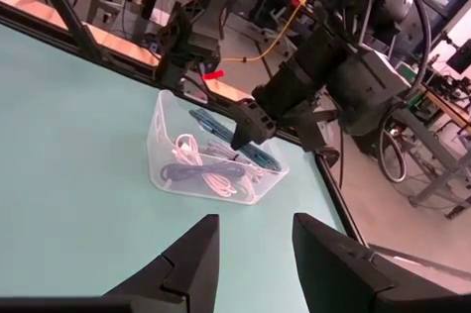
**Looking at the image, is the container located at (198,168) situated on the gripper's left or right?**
left

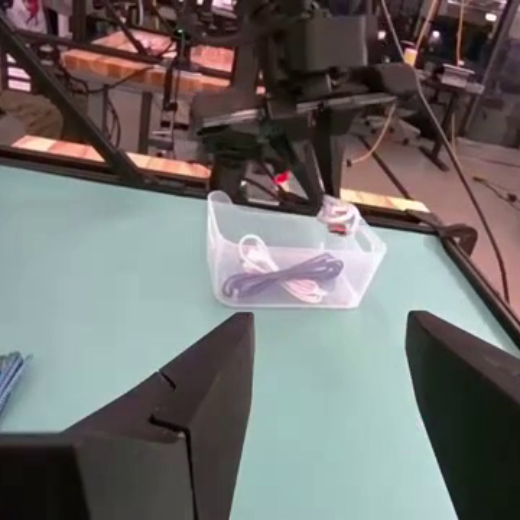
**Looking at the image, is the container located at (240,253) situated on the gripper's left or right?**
left

